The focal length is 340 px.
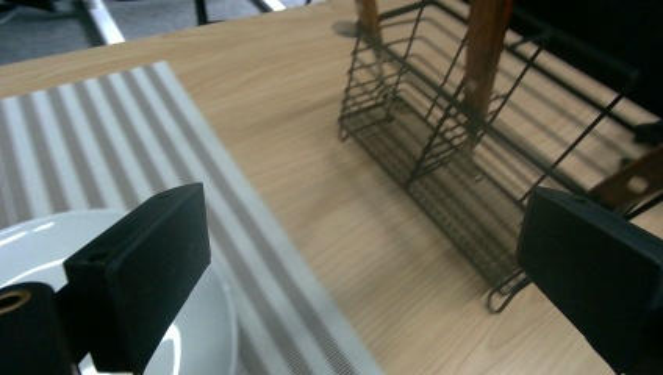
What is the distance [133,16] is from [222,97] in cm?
153.0

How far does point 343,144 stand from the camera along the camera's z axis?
339 mm

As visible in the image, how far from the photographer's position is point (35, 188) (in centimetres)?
26.5

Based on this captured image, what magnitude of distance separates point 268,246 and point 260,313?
0.168 ft

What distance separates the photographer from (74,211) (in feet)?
0.771

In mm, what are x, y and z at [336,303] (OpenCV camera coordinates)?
(4, 82, 241)

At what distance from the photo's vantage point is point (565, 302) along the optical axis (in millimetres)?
77

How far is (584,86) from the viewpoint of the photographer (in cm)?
47.1

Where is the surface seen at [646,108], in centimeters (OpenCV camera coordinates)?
(93.6, -23.6, 100.3)

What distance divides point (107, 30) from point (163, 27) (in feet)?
0.721

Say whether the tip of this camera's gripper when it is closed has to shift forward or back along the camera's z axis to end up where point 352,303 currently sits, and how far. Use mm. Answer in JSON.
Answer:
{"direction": "forward", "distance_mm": 129}

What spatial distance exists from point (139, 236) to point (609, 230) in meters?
0.091

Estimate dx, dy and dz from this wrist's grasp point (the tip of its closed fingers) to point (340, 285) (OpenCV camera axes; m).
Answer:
(-0.003, 0.064, 0.136)

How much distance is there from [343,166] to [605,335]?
26.2cm

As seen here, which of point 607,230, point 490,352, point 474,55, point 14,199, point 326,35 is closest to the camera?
point 607,230

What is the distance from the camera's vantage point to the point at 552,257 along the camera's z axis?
80 mm

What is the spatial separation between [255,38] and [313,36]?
0.252 ft

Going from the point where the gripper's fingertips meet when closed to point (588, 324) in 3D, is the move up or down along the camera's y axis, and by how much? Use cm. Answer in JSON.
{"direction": "down", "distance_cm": 2.1}

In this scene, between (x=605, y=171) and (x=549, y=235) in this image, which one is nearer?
(x=549, y=235)

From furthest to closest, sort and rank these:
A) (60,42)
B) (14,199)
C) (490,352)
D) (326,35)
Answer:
(60,42), (326,35), (14,199), (490,352)

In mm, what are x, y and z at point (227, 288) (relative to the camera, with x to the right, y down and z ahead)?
(-67, 65, 218)

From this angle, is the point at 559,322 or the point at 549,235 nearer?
the point at 549,235

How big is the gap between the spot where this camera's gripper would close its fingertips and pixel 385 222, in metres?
0.179

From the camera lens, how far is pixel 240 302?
233 millimetres

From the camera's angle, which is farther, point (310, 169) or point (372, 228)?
point (310, 169)

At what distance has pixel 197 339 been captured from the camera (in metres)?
0.208

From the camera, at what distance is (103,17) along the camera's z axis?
140.2 cm
